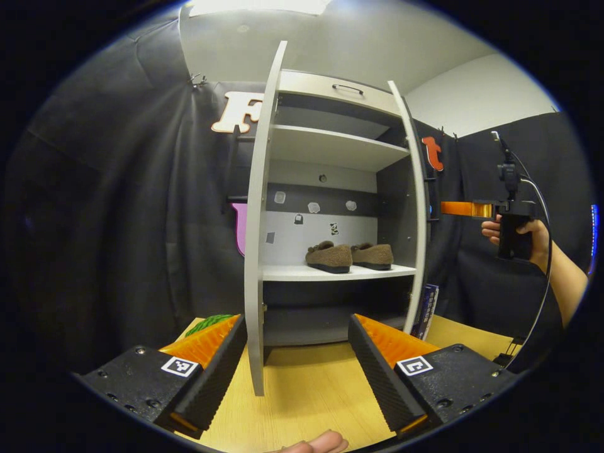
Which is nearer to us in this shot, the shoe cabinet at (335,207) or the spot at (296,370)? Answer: the spot at (296,370)
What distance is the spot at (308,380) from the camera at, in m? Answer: 0.364 metres
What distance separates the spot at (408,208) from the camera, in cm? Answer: 62.3 centimetres
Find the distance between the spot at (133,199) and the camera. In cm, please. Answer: 50.3 centimetres
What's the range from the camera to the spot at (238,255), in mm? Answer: 816 millimetres
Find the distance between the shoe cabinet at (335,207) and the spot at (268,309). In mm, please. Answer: 505 millimetres
